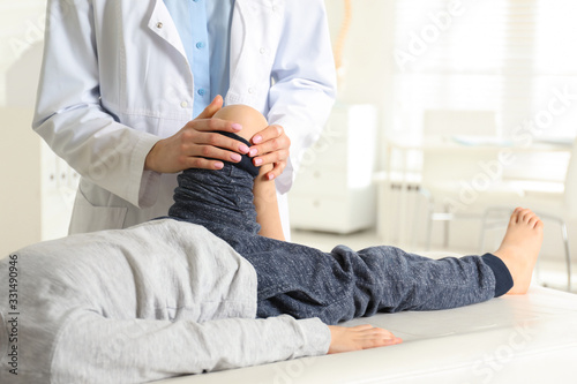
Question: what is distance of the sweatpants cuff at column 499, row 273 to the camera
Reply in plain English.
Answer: From the viewpoint of this photo, the sweatpants cuff at column 499, row 273 is 2.44 metres away.

